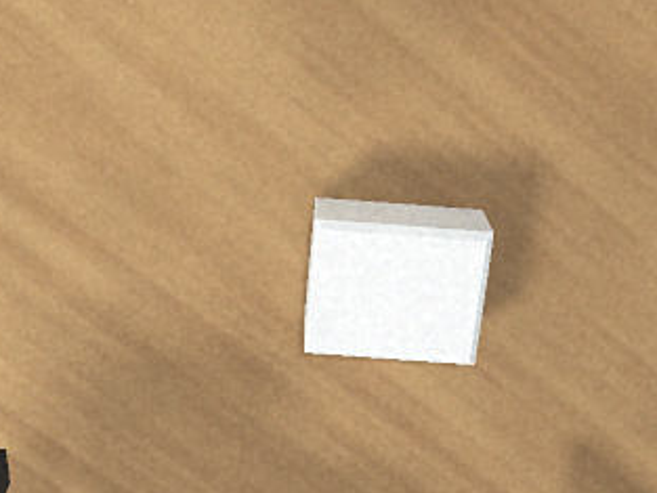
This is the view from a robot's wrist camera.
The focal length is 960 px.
What's the forward offset of the block from the fingertips along the tool axis? (in inches)

2.0in.

Does the surface at (82, 317) lie left or right of the jaws?

Left.

Tell me how much farther the gripper must advance to line up with the surface at (82, 317). (in inches)

2.5in.

The block — how much sideways and how much up or down to line up? (in inches)

Right by 0.4in, up by 0.0in.

